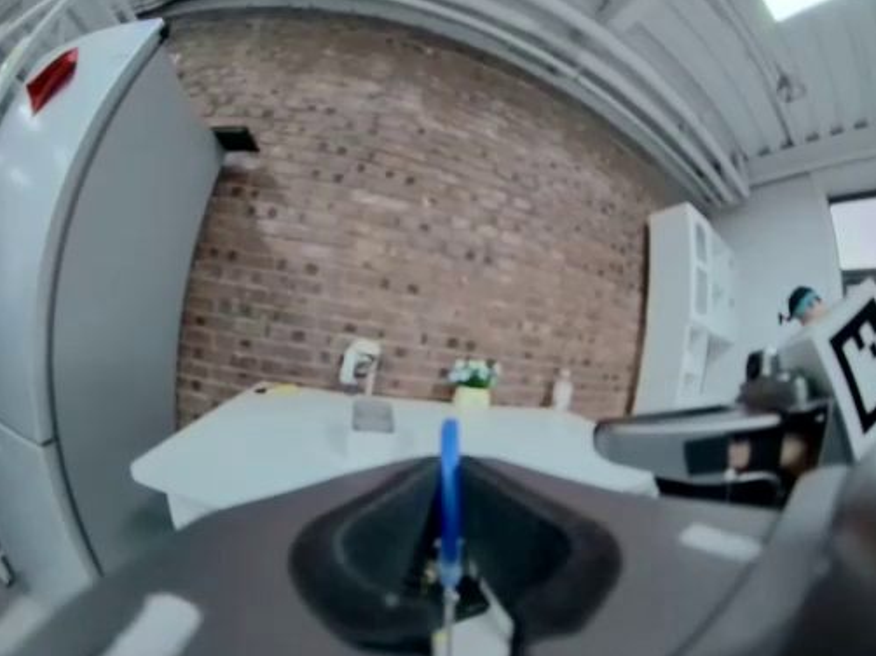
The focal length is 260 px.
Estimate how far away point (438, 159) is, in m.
0.946
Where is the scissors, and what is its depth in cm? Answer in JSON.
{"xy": [447, 480], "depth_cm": 10.3}
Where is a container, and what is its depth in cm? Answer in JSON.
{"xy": [372, 417], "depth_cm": 49.0}
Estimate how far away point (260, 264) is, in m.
0.767
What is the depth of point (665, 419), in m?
0.108
